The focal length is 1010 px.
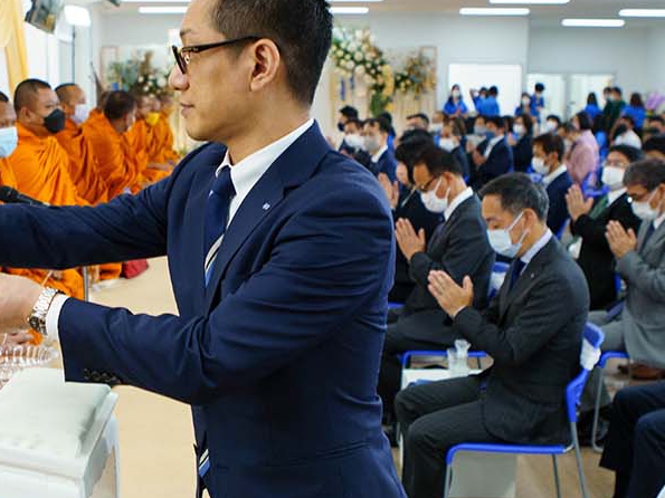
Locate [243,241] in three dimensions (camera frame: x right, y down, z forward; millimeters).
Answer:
(-128, -10, 1432)

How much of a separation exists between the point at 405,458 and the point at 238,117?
2.34 metres

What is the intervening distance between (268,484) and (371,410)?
0.62 feet

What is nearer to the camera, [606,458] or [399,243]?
[606,458]

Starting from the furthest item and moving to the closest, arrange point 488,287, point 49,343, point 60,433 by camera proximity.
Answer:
point 488,287, point 49,343, point 60,433

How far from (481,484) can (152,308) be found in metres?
1.58

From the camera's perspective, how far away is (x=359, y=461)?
1472 mm

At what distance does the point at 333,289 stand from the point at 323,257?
0.15 ft

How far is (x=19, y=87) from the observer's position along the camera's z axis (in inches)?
225

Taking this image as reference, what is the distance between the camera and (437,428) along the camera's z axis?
3.48 m

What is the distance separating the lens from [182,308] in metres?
1.60

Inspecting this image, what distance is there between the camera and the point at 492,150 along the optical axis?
10.5m

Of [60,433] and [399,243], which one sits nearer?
[60,433]

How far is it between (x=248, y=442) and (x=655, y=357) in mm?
3774

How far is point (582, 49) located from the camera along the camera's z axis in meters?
22.7

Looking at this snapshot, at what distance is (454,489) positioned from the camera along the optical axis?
406cm

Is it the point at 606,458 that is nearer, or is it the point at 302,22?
the point at 302,22

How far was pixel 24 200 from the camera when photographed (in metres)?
2.68

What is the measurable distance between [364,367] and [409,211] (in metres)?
4.42

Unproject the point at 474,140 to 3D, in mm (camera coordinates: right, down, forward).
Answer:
(1739, -1355, 12864)

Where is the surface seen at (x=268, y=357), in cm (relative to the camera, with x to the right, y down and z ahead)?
(-8, 14, 133)

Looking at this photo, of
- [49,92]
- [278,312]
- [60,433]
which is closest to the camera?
[278,312]

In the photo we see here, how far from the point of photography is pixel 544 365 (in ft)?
11.2
